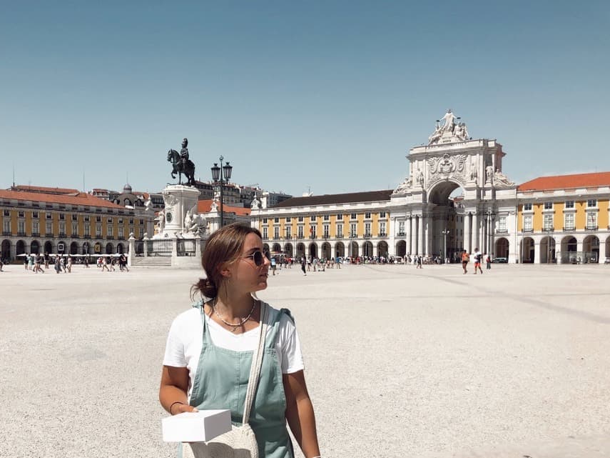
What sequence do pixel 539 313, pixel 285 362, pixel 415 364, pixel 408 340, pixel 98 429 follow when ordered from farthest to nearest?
1. pixel 539 313
2. pixel 408 340
3. pixel 415 364
4. pixel 98 429
5. pixel 285 362

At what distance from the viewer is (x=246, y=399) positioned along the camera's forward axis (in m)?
2.15

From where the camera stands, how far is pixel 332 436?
172 inches

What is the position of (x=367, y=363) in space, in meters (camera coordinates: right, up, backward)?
(0.74, -1.59, -6.83)

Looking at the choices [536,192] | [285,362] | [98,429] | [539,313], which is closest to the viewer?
[285,362]

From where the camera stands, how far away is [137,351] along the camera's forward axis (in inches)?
296

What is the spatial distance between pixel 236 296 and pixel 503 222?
78364 millimetres

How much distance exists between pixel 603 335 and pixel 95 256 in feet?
207

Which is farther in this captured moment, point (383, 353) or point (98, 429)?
point (383, 353)

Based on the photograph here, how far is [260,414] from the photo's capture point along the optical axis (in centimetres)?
219

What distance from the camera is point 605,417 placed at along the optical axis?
4.82 meters

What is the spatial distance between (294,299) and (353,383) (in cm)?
915

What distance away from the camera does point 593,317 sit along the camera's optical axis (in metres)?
10.8

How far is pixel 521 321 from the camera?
10.3 m

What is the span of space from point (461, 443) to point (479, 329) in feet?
17.6

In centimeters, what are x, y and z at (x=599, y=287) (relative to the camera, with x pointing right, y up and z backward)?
(976, -194, -1912)

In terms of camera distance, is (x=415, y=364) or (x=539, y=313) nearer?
(x=415, y=364)

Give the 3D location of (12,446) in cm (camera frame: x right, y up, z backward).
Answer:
(-211, -156, -415)

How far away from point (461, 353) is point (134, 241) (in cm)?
4214

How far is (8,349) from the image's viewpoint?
767cm

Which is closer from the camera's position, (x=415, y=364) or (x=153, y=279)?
(x=415, y=364)

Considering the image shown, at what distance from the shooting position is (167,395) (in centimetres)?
227

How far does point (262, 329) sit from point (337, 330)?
7210mm
